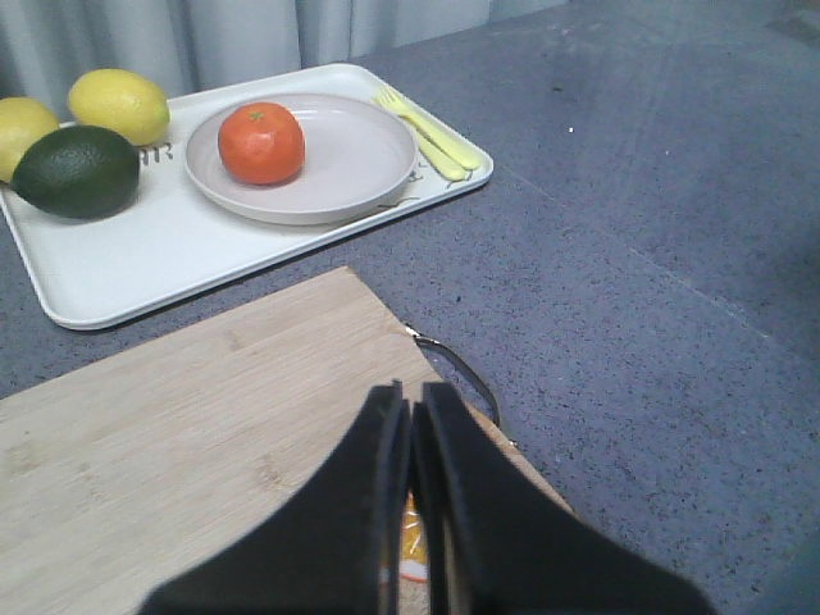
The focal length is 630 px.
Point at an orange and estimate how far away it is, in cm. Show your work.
Pixel: (260, 135)
Edge pixels: (218, 142), (304, 142)
Apparent size = 304 − 218 = 86 px
True size ≈ 6.8 cm
Distance = focal length × true size ÷ apparent size = 630 × 6.8 ÷ 86 = 49.8 cm
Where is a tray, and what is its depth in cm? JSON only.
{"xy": [100, 272], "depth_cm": 44.9}
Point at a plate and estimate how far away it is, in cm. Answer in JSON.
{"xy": [360, 147], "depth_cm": 60.0}
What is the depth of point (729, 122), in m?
0.688
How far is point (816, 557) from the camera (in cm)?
32.6
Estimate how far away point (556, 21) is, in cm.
89.7
